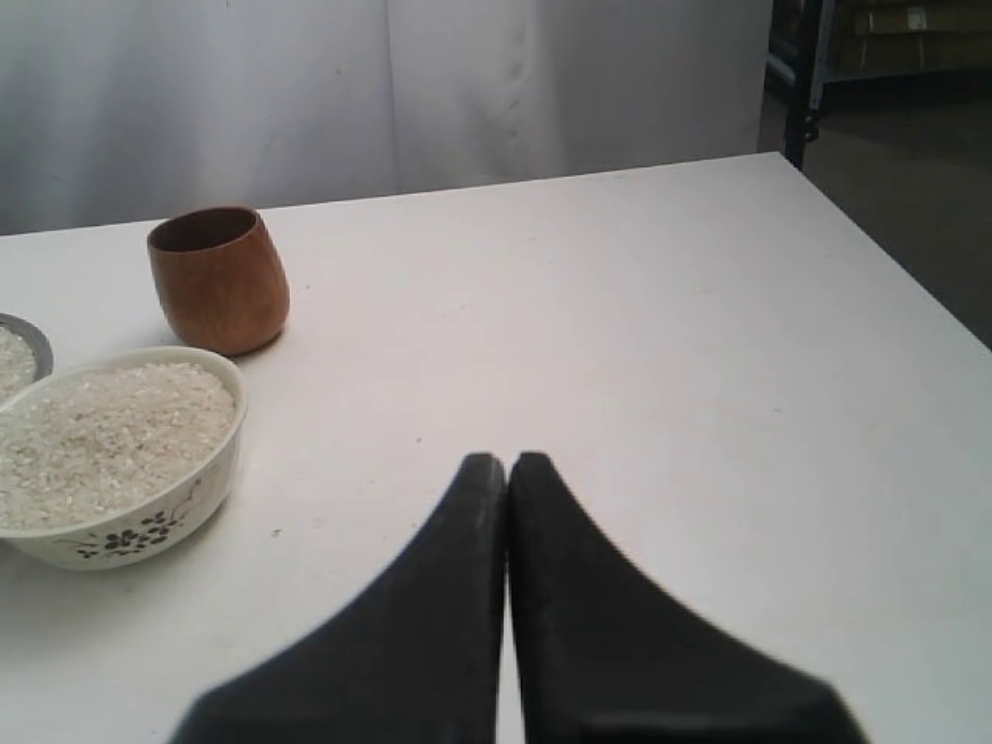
[request] If the image were cropped to keep only x >= width / 2, would the part of the white bowl @ 186,493 be cut out?
Options: no | yes
[reply] yes
[request] To make the centring error on the wooden cup worse, should the camera be rotated left or right?
Options: left | right
[reply] right
[request] Which side of the frame, left or right, is free of the white bowl @ 186,493?
Options: left | right
[reply] right
